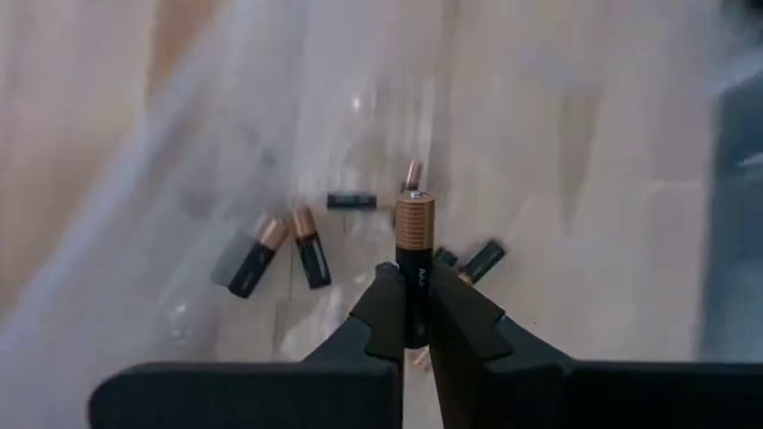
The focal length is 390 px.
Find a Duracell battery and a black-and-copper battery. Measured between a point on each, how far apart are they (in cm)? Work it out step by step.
Duracell battery: pixel (236, 273), depth ≈ 23.1 cm
Black-and-copper battery: pixel (303, 221), depth ≈ 24.1 cm
Offset in the image plane ≈ 4.9 cm
Depth offset = 24.1 − 23.1 = 1.0 cm
Distance = √(offset in the image plane² + depth offset²) = √(4.9² + 1.0²) = 5.0 cm
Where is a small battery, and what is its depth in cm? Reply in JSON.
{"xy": [489, 256], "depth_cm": 26.0}
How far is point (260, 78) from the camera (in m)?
0.242
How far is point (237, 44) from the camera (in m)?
0.240
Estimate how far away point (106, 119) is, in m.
0.225
